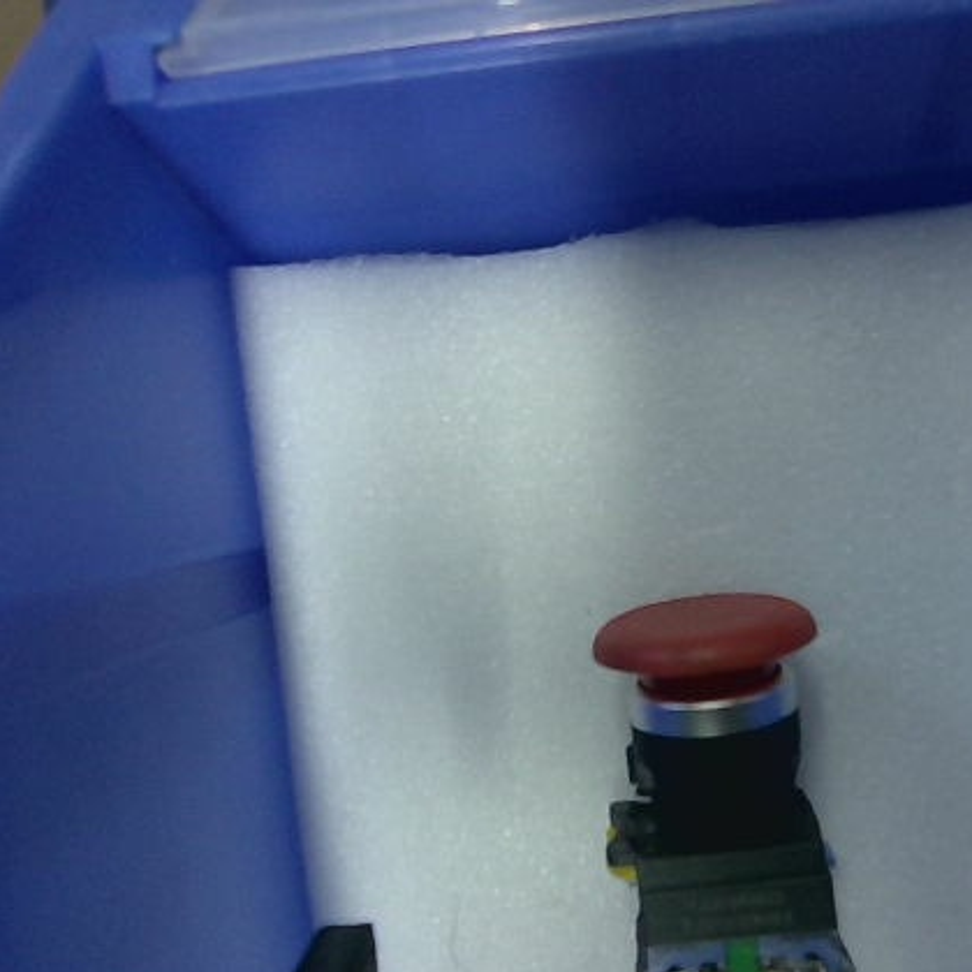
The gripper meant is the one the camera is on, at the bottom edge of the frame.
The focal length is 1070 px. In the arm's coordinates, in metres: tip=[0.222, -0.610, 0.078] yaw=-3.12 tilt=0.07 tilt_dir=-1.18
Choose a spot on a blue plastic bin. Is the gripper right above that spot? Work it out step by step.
Blue plastic bin: pixel (98, 915)
Where the gripper would land: (709, 902)
Offset right in the image ≈ -0.084 m
Offset up in the image ≈ 0.013 m
Image right, in the arm's axes = (cos(yaw), sin(yaw)) = (cos(-3.12), sin(-3.12)) = (-1.000, -0.022)
Image up, in the arm's axes = (-sin(yaw), cos(yaw)) = (0.022, -1.000)
Move = offset right × image right + offset up × image up = -0.084 × (-1.000, -0.022) + 0.013 × (0.022, -1.000) = (0.084, -0.011) m
Target = tip + move = (0.222, -0.610) + (0.084, -0.011) = (0.306, -0.621) m
Length of the move = √(0.084² + (-0.011)²) = 0.085 m
Lined up (within 0.02 m)? 0.085 ≥ 0.02, so no
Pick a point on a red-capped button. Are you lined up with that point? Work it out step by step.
Red-capped button: pixel (713, 646)
Where the gripper would land: (709, 902)
Offset right in the image ≈ 0.001 m
Offset up in the image ≈ 0.043 m
Image right, in the arm's axes = (cos(yaw), sin(yaw)) = (cos(-3.12), sin(-3.12)) = (-1.000, -0.022)
Image up, in the arm's axes = (-sin(yaw), cos(yaw)) = (0.022, -1.000)
Move = offset right × image right + offset up × image up = 0.001 × (-1.000, -0.022) + 0.043 × (0.022, -1.000) = (0.000, -0.043) m
Target = tip + move = (0.222, -0.610) + (0.000, -0.043) = (0.222, -0.653) m
Length of the move = √(0.000² + (-0.043)²) = 0.043 m
Lined up (within 0.02 m)? 0.043 ≥ 0.02, so no
